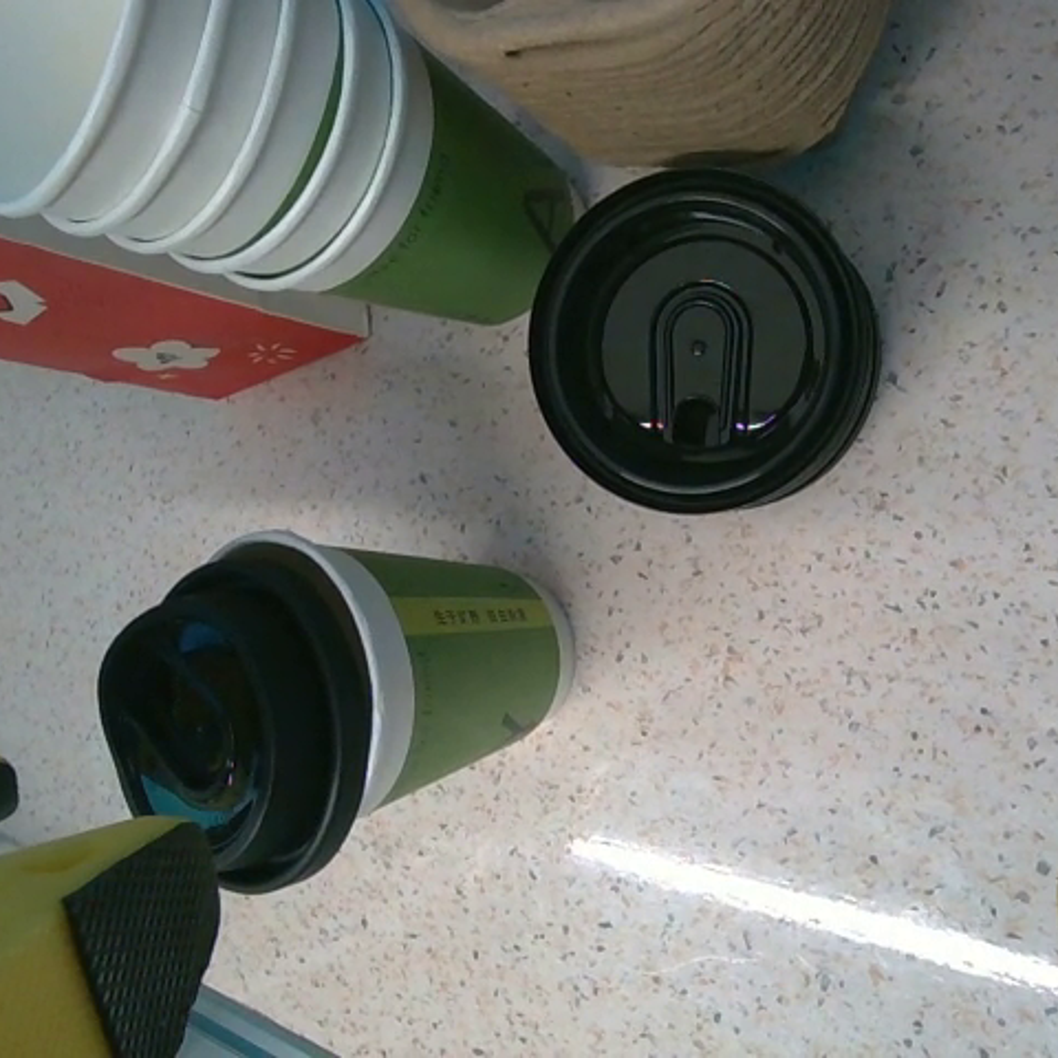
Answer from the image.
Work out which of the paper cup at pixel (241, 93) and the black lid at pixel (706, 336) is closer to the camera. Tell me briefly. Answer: Going with the paper cup.
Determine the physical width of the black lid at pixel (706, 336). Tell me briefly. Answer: I'd put it at 9.3 cm.
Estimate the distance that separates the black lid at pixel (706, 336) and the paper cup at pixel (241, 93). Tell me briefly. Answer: Around 12.6 cm, point to point.
